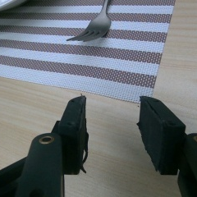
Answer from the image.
What's the distance to point (68, 80) from the camera position? Measure in centimetres. 16.3 cm
Please verify whether the lens is less than 18 cm from point (145, 182). (Y/N) Y
How far from the camera would you say point (106, 30) is? Measure in centimetres. 17.4 cm
For this image, determine the depth of point (194, 16). Measure in centimetres. 15.9 cm
Where along the depth axis is point (61, 109), counting from the camera? Measure in centimetres. 15.3 cm
Need depth of point (30, 70) from the camera. Measure in centimetres. 18.1 cm
Could you estimate how far point (138, 88) is from the camera? Measure in centimetres. 14.3 cm
